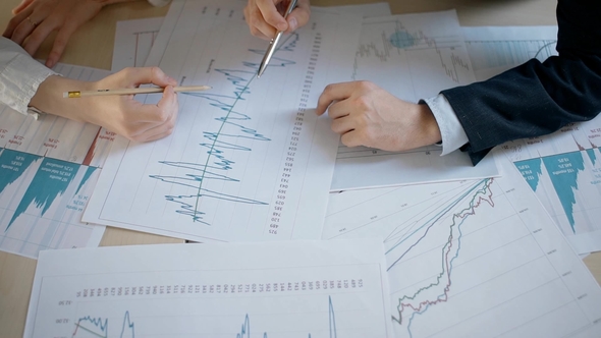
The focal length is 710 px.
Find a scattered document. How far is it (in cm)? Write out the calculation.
Pixel: (408, 78)
Endpoints: (398, 184), (421, 13)
Apparent size = √((421 - 398)² + (184 - 13)²) = 173 px
Actual size ≈ 21.0 cm
Distance = focal length × actual size / apparent size = 710 × 21.0 / 173 = 86.2 cm
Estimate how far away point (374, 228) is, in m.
0.748
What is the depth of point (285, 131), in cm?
81.5
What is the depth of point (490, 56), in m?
0.882
